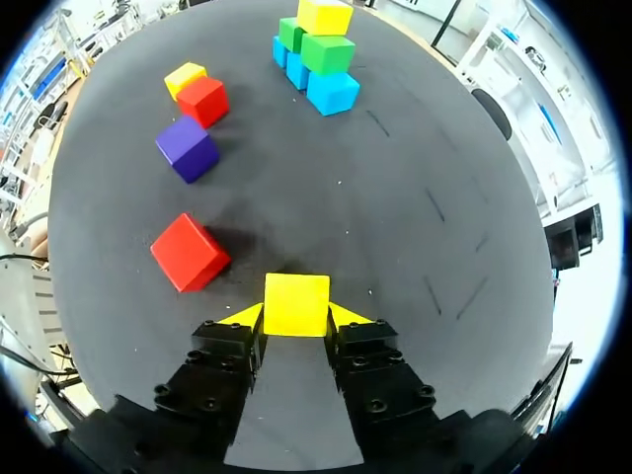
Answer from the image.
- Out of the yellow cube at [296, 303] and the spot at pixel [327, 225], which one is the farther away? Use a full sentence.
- Of the yellow cube at [296, 303] and the spot at pixel [327, 225], the one with the larger depth is the spot at pixel [327, 225].
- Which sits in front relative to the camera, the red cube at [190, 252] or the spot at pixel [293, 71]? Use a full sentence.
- Measured from the camera, the closer of the red cube at [190, 252] and the spot at pixel [293, 71] is the red cube at [190, 252].
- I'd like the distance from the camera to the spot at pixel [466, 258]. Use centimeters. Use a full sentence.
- In camera coordinates, the spot at pixel [466, 258] has a depth of 14.0 cm.
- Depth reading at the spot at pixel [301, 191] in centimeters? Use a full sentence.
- From where the picture was taken, the spot at pixel [301, 191] is about 13.7 cm away.
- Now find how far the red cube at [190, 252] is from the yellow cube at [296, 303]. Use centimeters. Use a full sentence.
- Measured in 3D, the distance from the yellow cube at [296, 303] to the red cube at [190, 252] is 5.7 cm.
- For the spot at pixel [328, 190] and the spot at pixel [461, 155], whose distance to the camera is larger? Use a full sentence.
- Between the spot at pixel [461, 155] and the spot at pixel [328, 190], the one that lies farther from the camera is the spot at pixel [461, 155].
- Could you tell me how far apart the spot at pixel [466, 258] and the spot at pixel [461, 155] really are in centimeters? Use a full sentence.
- From the spot at pixel [466, 258] to the spot at pixel [461, 155] it is 11.4 cm.
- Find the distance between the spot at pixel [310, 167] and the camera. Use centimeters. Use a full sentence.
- Looking through the camera, the spot at pixel [310, 167] is about 14.2 cm away.
